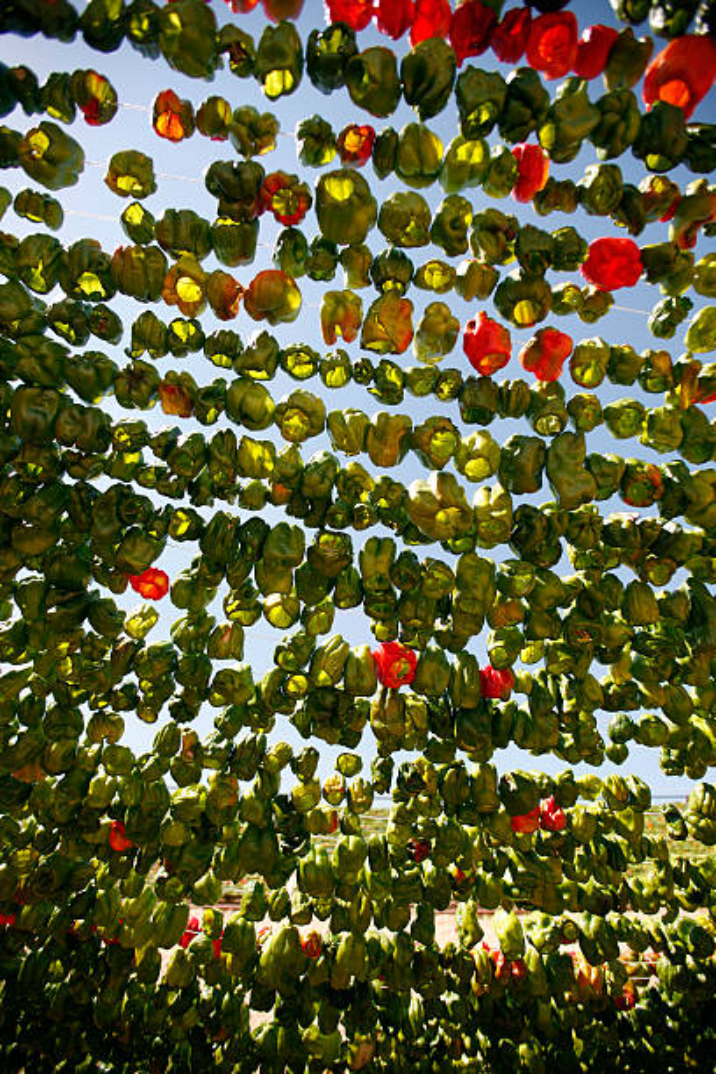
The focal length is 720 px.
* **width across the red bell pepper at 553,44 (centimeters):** 6.8
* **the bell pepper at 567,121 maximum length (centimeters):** 8.7
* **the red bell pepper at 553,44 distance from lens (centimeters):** 72.9
